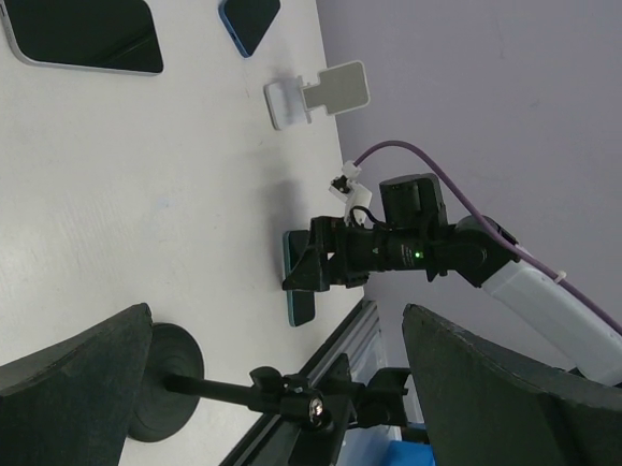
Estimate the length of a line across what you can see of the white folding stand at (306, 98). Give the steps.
True size ≈ 14.5 cm
Edge pixels: (268, 108), (366, 83)
Apparent size = √((366 − 268)² + (108 − 83)²) = 101 px
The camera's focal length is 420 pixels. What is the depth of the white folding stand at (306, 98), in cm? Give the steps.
Distance from the camera = focal length × true size / apparent size = 420 × 14.5 / 101 = 60.3 cm
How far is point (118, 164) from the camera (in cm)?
38.1
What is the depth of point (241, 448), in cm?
52.6
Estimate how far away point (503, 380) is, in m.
0.082
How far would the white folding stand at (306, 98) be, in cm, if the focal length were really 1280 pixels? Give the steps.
Distance from the camera = focal length × true size / apparent size = 1280 × 14.5 / 101 = 183.8 cm
